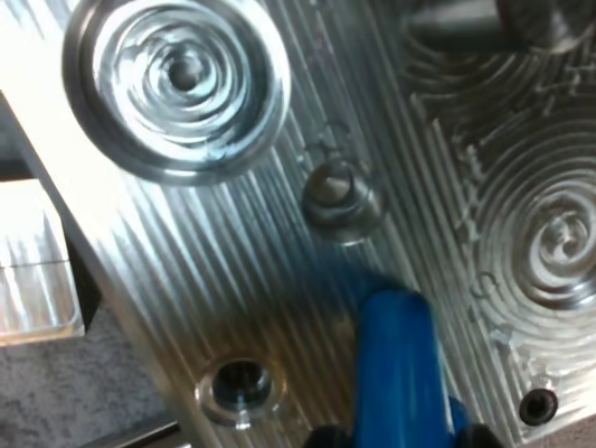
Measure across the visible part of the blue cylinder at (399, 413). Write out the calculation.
Actual size: about 1.5 cm
Edges: (356, 413), (450, 413)
Size in the image = 450 - 356 = 94 px
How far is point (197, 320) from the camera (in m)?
0.144
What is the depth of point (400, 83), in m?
0.137
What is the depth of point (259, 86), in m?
0.132
